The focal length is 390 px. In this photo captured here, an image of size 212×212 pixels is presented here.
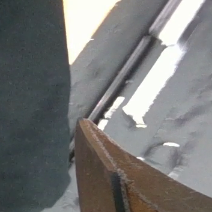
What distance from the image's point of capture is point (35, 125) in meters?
0.207

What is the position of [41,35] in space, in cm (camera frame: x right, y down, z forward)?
(-3.6, -3.8, 20.9)

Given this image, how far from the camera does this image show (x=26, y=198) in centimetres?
20.5

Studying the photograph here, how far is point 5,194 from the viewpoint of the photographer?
0.661 ft

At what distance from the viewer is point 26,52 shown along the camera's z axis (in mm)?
205

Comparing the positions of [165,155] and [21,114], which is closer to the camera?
[21,114]

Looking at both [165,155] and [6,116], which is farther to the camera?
[165,155]

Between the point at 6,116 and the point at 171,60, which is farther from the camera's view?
the point at 171,60

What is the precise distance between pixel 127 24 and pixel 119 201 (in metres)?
0.205

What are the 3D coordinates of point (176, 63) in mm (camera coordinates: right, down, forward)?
(47, -30, 286)

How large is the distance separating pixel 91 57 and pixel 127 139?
60 millimetres

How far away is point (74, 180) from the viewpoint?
0.854ft

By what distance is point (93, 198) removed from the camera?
0.118m

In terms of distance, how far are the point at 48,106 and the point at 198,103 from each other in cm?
12.4

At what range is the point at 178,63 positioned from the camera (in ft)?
0.941

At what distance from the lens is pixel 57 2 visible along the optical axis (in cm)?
21.8

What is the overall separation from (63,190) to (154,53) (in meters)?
0.116

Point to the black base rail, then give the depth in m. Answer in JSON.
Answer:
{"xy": [208, 95], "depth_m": 0.295}
